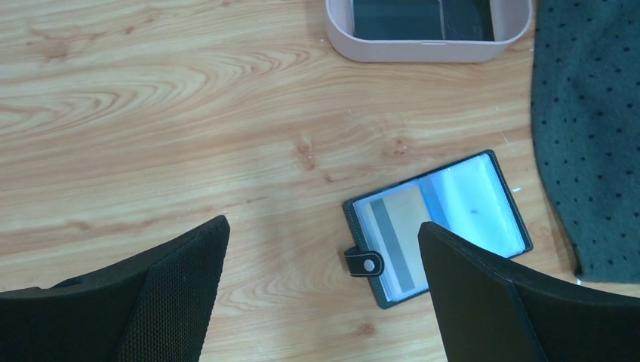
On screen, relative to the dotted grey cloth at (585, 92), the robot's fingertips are lower.
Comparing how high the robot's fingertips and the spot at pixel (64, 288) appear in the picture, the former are higher.
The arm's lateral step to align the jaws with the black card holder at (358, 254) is 3 centimetres to the right.
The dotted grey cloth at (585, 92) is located 33 centimetres from the end effector's fingertips.
